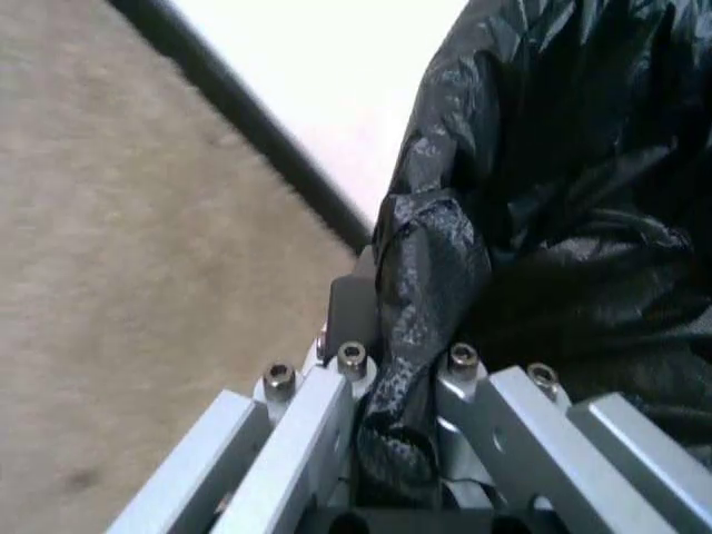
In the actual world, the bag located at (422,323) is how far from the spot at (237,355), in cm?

34.0 centimeters

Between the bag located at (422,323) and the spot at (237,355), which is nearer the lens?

The bag located at (422,323)

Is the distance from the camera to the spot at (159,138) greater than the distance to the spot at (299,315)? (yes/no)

No

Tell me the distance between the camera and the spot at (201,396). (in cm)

36.1 centimeters

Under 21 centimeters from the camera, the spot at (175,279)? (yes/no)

No

